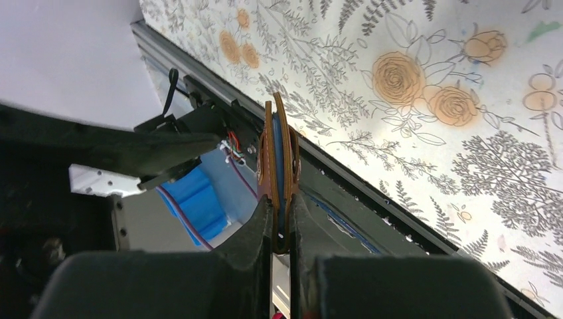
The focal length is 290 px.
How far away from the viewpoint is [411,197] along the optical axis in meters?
0.252

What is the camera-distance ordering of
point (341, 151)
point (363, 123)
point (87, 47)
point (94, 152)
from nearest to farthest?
point (94, 152) → point (363, 123) → point (341, 151) → point (87, 47)

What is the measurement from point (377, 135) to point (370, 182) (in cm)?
5.9

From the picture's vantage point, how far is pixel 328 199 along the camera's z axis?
0.362 metres

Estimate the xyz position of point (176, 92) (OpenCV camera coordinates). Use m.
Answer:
(-0.217, -0.141, 0.576)

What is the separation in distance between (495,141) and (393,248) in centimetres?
17.6

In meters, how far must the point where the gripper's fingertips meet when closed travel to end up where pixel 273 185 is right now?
0.020

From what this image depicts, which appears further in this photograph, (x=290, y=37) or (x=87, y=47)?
(x=87, y=47)

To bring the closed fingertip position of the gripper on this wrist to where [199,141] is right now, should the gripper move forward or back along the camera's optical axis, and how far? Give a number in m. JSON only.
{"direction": "forward", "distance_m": 0.044}

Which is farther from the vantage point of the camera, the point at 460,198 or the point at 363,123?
the point at 363,123

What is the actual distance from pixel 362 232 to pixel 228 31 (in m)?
0.280

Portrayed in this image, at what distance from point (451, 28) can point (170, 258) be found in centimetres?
18.4

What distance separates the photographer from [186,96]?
0.526 m

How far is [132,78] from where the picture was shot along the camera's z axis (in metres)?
0.637

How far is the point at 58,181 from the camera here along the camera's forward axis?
6.46 inches

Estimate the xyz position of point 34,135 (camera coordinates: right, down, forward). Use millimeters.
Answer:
(-129, -14, 146)

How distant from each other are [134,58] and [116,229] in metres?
0.541

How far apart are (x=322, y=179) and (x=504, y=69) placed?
0.714ft

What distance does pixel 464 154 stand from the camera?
19.2 centimetres

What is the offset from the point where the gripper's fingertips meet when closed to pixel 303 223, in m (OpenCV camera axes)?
(0.007, 0.003, -0.050)

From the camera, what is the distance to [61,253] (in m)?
0.163

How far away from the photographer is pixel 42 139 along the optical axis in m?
0.147

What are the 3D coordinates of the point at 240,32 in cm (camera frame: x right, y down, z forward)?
(-4.7, -14.0, 30.7)

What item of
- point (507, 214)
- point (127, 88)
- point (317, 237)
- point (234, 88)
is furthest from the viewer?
point (127, 88)

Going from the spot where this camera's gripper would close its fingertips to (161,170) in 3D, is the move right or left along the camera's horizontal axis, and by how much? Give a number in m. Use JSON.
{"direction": "left", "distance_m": 0.089}

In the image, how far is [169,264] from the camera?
1.30 inches

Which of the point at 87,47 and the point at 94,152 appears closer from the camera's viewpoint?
the point at 94,152
